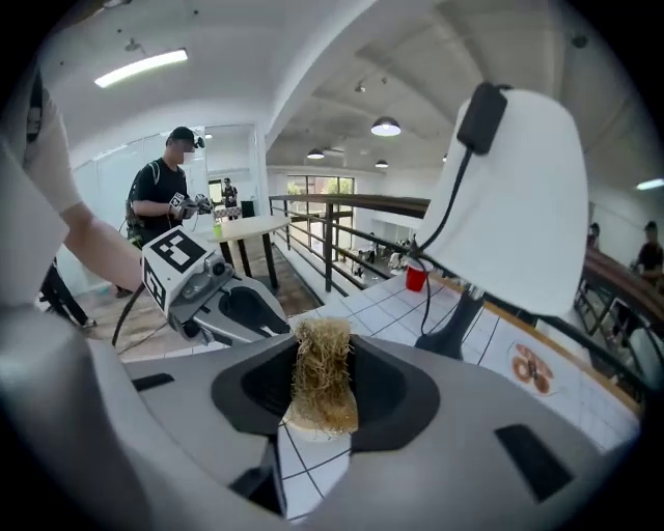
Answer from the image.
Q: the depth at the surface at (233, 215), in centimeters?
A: 387.2 centimeters
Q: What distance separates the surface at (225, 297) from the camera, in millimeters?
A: 182 millimeters
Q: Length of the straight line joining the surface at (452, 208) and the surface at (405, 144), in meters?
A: 6.746 meters
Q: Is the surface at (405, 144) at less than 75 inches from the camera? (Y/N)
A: N
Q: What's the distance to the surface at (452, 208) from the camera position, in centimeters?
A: 11.6 centimeters
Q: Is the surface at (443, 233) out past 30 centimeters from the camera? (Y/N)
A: N
